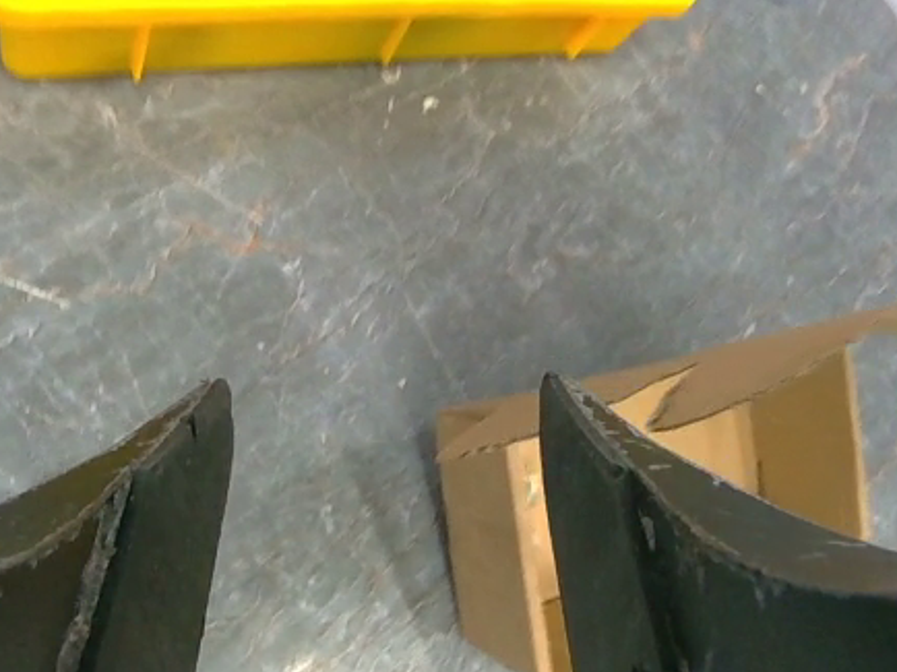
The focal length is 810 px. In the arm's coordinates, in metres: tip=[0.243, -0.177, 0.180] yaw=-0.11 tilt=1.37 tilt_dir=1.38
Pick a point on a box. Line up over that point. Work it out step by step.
Box: at (58, 25)
Where the gripper would land: (211, 556)
Error right in the image ~ -0.084 m
Error up in the image ~ 0.171 m
Image right, in the arm's axes = (cos(yaw), sin(yaw)) = (cos(-0.11), sin(-0.11)) = (0.994, -0.110)
Image up, in the arm's axes = (-sin(yaw), cos(yaw)) = (0.110, 0.994)
Move = error right * image right + error up * image up = -0.084 * (0.994, -0.110) + 0.171 * (0.110, 0.994) = (-0.065, 0.179) m
Target = tip + move = (0.243, -0.177) + (-0.065, 0.179) = (0.178, 0.002) m
Length of the move = sqrt((-0.065)**2 + 0.179**2) = 0.190 m
Already lined up (within 0.02 m)? 0.190 >= 0.02, so no
